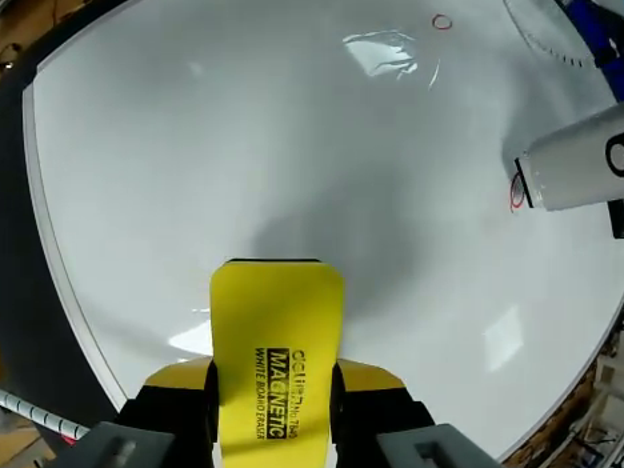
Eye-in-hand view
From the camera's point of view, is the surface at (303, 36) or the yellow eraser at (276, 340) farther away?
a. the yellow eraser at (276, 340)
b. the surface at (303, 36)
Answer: b.
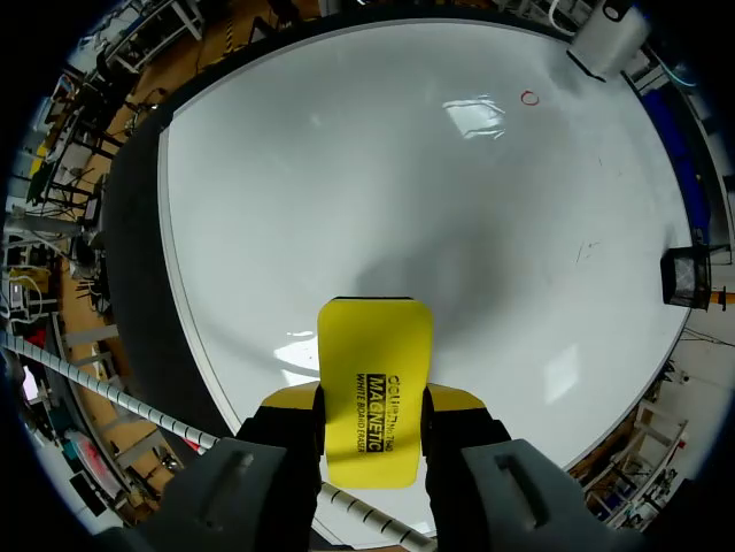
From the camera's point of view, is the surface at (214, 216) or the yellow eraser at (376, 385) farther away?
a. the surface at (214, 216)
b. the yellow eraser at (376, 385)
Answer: a.
